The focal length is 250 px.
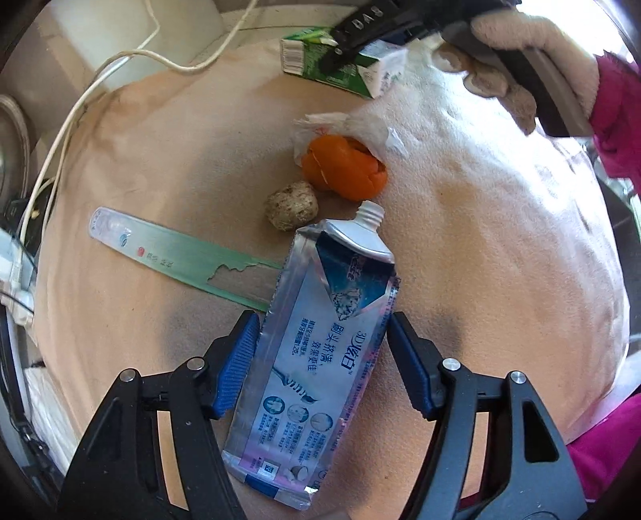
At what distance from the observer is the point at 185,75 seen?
196 mm

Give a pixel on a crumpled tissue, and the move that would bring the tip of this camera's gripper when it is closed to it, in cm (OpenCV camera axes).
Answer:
(361,124), offset (2.2, -10.5, -0.9)

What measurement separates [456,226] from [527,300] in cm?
7.2

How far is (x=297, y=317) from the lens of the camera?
103 millimetres

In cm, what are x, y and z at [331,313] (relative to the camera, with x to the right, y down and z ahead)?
(0.4, 2.5, 10.3)

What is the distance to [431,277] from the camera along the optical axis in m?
0.133

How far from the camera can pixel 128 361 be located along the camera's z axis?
0.115m

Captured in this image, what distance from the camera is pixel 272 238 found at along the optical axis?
5.72 inches

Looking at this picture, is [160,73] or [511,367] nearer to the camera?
[511,367]

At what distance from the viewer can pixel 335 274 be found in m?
0.102

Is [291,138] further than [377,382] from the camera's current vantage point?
Yes

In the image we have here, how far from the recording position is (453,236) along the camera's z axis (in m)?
0.139

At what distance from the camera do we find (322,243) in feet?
0.342

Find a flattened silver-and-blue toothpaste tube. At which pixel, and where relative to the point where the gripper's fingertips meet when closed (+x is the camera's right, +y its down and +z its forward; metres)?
(320, 352), offset (0.000, 0.008, -0.030)

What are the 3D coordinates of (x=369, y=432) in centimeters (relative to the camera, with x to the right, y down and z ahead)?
(2.6, 9.7, 10.7)

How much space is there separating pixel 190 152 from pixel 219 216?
0.244 ft

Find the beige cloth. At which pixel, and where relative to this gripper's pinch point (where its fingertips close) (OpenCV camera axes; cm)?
(481, 260), offset (9.9, -3.0, 0.0)

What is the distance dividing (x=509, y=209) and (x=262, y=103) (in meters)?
0.221

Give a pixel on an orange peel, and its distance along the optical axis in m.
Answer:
(344,172), 0.124 m

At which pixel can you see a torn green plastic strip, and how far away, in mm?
[172, 248], 141 mm

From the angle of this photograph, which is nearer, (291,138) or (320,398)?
(320,398)

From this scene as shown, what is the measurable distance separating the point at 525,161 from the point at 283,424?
0.268 meters
